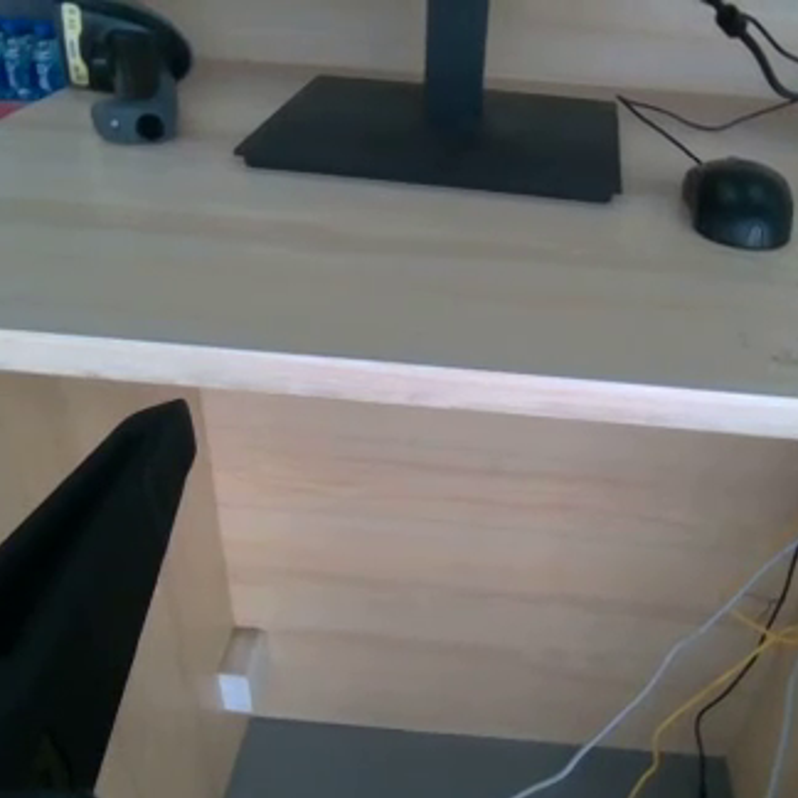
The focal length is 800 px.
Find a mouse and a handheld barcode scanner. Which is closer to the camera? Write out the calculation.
Mouse: pixel (735, 188), depth ≈ 40.9 cm
Handheld barcode scanner: pixel (129, 50), depth ≈ 50.2 cm
Comparison: 40.9 < 50.2
Closer to the camera: mouse
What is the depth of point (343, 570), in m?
1.005
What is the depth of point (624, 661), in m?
1.055
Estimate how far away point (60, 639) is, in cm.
8.4
